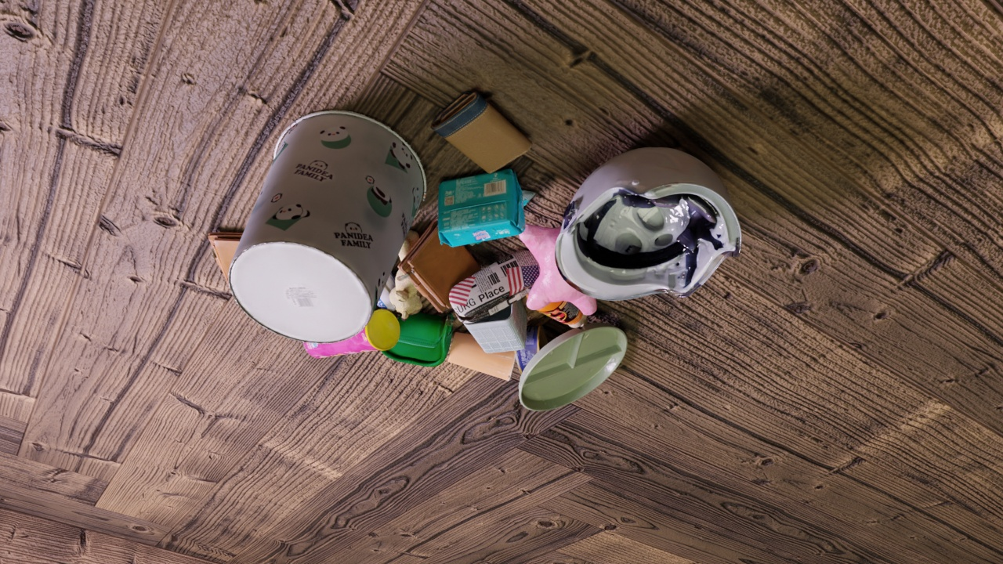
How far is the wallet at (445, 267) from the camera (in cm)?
115.9
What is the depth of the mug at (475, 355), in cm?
136.8
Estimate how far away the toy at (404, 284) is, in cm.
118.4
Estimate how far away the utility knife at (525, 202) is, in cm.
112.0
